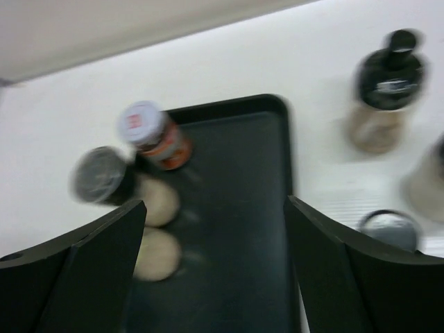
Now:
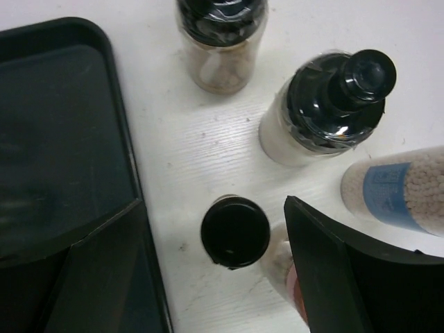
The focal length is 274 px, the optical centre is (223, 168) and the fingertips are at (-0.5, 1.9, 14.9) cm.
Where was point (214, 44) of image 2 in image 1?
[378, 107]
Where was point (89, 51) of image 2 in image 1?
[271, 117]
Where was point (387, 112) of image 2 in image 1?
out of view
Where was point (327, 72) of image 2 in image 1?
out of view
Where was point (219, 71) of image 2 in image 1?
[375, 130]
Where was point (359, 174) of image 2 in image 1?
out of view
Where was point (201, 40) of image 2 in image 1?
[370, 104]
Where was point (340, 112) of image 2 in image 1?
out of view
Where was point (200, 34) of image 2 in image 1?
[368, 101]
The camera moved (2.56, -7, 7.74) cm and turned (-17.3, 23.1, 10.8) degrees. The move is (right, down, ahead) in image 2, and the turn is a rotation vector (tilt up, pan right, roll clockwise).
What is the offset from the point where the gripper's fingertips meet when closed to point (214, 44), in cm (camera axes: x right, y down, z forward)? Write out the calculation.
In image 1: (378, 107)
Lens distortion: small
With the camera's turn undone = (378, 107) rotated by (17.3, -23.1, -10.8) degrees = (243, 6)
Parallax in y = 6 − 44 = -38 px
Pixels from centre = 6 − 168 = -162 px
Depth = (focal length × move down − pixels from centre × move ahead) ÷ parallax = (274 × (-7) − (-162) × 7.74) ÷ (-38) = (-1918 − (-1253.88)) ÷ (-38) = -664.12 ÷ (-38) = 17.5 cm
Right of the camera = (x − centre x) × depth ÷ focal length = (214 − 223) × 17.5 ÷ 274 = -0.6 cm
Down from the camera = (y − centre y) × depth ÷ focal length = (44 − 168) × 17.5 ÷ 274 = -7.9 cm
From the fingertips = (right, down, depth) − fingertips = (-0.6, -7.9, 17.5) − (-0.5, 1.9, 14.9) = (-0.1, -9.8, 2.6) cm
Would the fingertips close on that exact spot? no
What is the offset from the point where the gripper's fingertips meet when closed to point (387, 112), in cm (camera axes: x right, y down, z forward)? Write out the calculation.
In image 1: out of view, so can't triangulate
Depth by eye ≈ 26.9 cm
Right of the camera ≈ 16.4 cm
Down from the camera ≈ -5.7 cm
From the fingertips = (right, down, depth) − fingertips = (16.4, -5.7, 26.9) − (-0.5, 1.9, 14.9) = (16.9, -7.6, 12.0) cm
Would the fingertips close on that exact spot? no
